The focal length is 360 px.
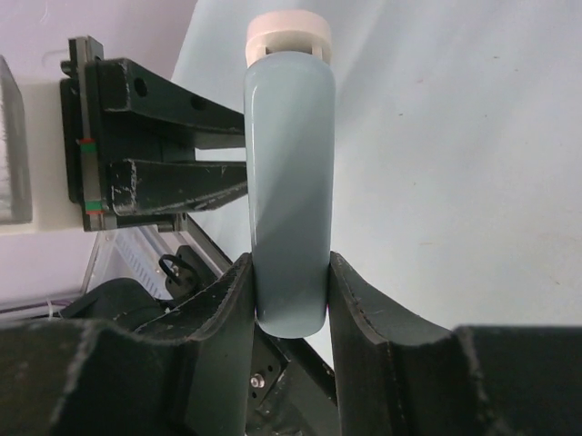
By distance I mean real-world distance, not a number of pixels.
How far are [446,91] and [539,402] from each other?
0.27 metres

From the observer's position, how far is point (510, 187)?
0.23 metres

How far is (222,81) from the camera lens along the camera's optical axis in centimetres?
40.3

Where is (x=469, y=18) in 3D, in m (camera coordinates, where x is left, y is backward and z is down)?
(-0.122, -0.246, -0.141)

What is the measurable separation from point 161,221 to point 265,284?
0.08m

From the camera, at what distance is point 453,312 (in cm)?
25.2

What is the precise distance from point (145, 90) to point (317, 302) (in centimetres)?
11.6

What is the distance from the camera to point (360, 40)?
29.8cm

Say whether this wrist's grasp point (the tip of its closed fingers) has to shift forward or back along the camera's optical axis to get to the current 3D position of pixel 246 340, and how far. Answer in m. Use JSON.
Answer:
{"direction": "back", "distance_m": 0.033}

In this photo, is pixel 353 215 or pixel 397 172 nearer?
pixel 397 172

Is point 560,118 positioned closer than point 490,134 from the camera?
Yes

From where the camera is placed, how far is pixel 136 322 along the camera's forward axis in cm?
30.4

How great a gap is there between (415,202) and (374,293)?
0.19 meters

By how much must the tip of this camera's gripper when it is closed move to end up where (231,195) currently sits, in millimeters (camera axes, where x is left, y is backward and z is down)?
(32, -39, -30)

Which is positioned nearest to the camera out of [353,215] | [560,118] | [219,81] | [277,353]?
[560,118]

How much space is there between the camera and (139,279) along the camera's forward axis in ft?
1.71

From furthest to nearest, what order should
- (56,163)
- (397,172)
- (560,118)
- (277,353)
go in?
1. (277,353)
2. (397,172)
3. (560,118)
4. (56,163)

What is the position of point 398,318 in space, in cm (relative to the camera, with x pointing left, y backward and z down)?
(-2.3, -8.0, 2.2)

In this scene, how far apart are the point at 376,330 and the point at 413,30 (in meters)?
0.27

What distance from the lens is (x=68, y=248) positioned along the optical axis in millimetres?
576

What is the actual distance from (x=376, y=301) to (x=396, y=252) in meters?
0.20

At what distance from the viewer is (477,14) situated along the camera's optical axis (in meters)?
0.24

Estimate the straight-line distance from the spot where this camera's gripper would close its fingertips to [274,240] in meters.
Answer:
0.03

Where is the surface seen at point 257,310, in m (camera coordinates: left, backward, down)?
(0.014, -0.135, 0.034)

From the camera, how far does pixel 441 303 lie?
25.7 cm

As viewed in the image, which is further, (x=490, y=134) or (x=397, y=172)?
(x=397, y=172)

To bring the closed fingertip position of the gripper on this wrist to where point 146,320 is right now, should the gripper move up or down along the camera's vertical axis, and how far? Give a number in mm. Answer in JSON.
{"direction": "down", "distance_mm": 70}
